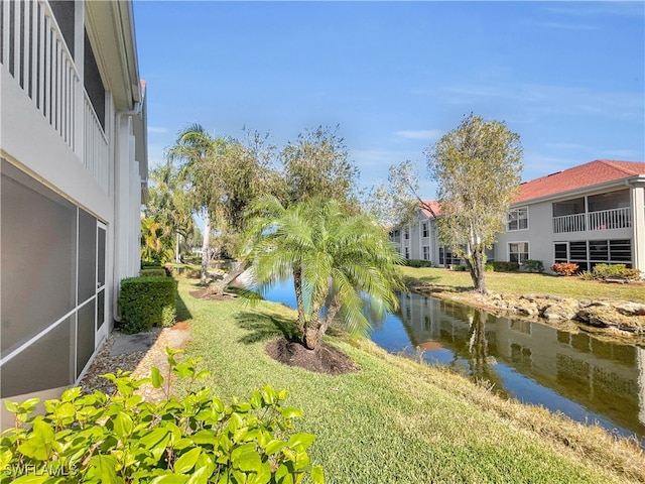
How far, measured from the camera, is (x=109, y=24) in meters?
5.34

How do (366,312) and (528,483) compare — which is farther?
(366,312)

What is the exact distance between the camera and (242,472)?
1.20 m

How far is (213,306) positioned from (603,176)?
24456 mm

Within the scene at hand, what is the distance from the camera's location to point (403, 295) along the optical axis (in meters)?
20.6

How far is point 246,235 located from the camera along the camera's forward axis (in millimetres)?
7527

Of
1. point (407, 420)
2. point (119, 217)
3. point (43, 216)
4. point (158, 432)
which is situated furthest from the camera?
point (119, 217)

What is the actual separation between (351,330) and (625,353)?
9.30 meters

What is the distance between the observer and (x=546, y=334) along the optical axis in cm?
1155

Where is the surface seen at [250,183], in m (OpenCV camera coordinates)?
(-3.22, -2.64, 14.12)

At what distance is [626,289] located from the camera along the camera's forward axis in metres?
15.3

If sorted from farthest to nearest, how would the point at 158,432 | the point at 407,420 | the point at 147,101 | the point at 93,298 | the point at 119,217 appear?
the point at 147,101, the point at 119,217, the point at 93,298, the point at 407,420, the point at 158,432

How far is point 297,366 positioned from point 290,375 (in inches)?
20.0

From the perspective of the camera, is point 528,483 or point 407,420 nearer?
point 528,483

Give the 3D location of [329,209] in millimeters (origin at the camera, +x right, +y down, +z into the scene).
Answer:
(155, -775, 7469)

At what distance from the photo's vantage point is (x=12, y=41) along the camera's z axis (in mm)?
2791

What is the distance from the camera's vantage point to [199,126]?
1900 cm

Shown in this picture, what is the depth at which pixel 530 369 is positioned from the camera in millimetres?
8438

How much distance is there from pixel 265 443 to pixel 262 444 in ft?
0.05

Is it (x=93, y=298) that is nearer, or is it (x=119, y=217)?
(x=93, y=298)

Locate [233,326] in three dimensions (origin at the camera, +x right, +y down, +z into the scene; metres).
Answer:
(-2.55, 2.40, 9.02)

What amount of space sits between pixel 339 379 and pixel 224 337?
133 inches

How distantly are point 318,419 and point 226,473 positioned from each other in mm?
3431
